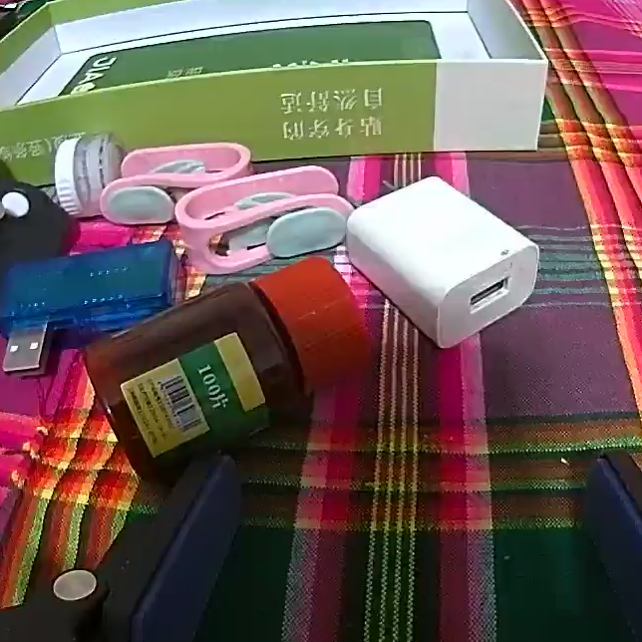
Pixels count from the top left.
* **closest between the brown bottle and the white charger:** the brown bottle
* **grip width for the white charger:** 4.3 cm
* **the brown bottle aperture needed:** 2.9 cm
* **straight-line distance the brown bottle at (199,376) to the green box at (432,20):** 25.0 cm
